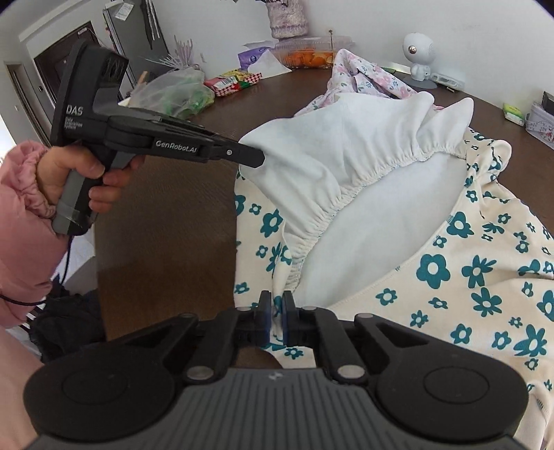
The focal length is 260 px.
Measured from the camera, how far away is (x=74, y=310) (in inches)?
22.45

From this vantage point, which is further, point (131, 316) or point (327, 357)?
point (131, 316)

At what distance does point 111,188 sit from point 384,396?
0.242 meters

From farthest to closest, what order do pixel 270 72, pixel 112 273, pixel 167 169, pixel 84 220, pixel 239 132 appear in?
pixel 270 72 → pixel 239 132 → pixel 167 169 → pixel 112 273 → pixel 84 220

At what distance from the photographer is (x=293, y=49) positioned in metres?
0.685

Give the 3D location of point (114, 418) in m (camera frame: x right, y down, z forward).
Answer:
(-0.033, 0.037, 0.035)

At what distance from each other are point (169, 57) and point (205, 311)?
106.95 inches

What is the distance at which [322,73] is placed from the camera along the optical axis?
2.126 feet

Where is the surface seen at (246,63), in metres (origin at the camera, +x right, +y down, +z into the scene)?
(-0.107, -0.599, 0.746)

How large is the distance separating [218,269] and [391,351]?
0.190m

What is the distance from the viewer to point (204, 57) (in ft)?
4.678

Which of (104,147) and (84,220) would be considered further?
(84,220)

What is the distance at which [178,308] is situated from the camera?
0.673 feet

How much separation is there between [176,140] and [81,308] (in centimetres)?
70.8

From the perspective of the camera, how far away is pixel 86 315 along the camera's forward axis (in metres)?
0.569

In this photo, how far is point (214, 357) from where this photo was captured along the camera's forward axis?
6.3 cm

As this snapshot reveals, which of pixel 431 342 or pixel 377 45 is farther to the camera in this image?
pixel 377 45

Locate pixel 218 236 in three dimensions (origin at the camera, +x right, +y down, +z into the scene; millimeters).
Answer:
(-61, 0, 263)

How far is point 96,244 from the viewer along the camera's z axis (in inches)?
10.89

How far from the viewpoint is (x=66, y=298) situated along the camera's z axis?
1.965 ft

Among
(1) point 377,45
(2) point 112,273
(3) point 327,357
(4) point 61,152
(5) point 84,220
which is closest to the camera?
(3) point 327,357

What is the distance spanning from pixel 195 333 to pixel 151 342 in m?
0.016

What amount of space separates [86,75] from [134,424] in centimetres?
21.7
